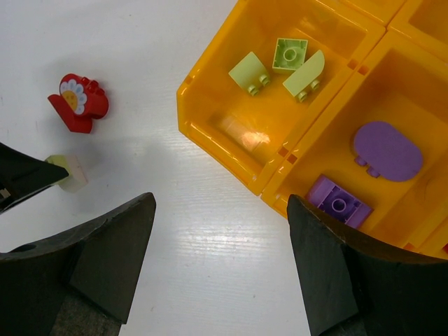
### If this image is rotated 90 degrees counterclockwise, would the red lego at 81,101 end up above or below the gripper?
below

### Should the camera pan right to bring the red lego at 81,101 to the centre of the shot?
no

